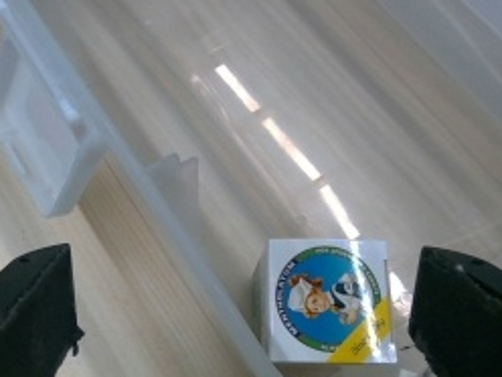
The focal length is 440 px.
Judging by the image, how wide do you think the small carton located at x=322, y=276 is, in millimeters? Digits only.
46
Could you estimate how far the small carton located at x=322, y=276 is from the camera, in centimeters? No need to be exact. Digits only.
16
